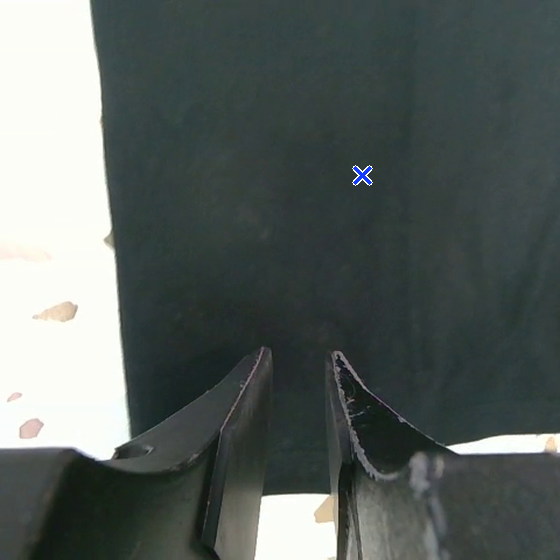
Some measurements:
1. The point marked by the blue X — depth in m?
0.177
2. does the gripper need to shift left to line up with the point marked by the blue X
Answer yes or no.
No.
